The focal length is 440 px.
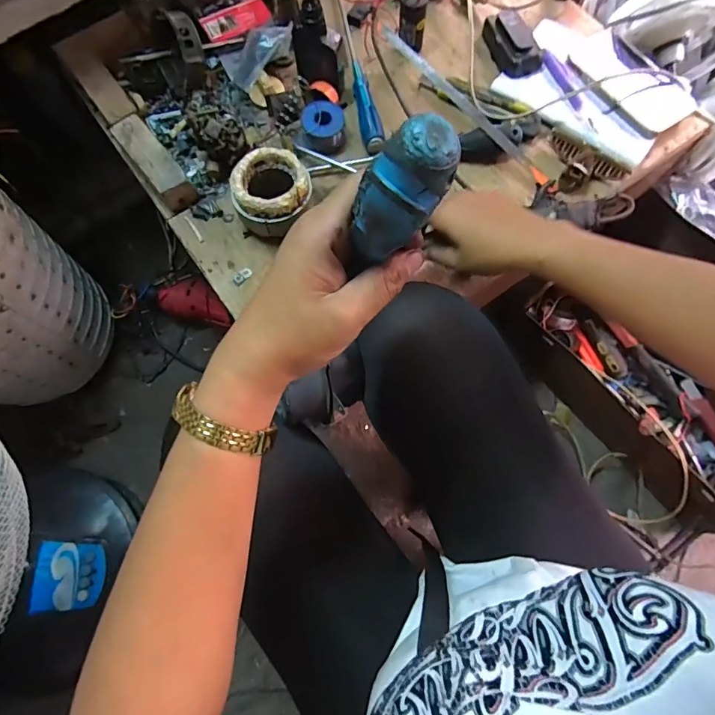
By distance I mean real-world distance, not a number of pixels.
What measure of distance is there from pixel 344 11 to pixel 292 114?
7.90 inches

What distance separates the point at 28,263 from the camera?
588mm

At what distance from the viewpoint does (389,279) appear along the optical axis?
0.223 metres

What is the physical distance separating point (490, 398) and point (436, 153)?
28.7 cm

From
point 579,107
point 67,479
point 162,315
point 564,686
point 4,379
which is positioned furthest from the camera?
point 162,315

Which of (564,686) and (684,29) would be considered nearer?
(564,686)

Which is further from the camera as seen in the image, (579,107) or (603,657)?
(579,107)

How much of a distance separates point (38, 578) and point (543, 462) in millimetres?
773

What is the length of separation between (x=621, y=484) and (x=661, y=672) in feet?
2.198

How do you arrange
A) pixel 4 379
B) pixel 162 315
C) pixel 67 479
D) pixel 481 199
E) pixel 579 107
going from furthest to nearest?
1. pixel 162 315
2. pixel 67 479
3. pixel 4 379
4. pixel 579 107
5. pixel 481 199

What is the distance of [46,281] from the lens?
2.053 ft

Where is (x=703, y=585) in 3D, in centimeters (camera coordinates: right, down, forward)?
(58.1, 38.5, 74.4)

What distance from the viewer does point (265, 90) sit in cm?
58.6

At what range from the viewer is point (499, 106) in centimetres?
57.9

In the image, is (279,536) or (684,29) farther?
(684,29)

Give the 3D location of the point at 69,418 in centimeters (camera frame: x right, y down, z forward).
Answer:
(-50.6, 10.9, 77.1)

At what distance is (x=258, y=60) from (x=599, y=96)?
436mm

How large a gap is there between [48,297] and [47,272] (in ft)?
0.114

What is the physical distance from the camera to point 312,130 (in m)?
0.556

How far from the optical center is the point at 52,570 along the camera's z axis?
2.280 ft

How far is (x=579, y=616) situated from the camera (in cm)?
23.4

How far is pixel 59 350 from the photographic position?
0.690 m

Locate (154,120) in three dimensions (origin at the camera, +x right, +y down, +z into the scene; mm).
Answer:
(-267, -311, 591)
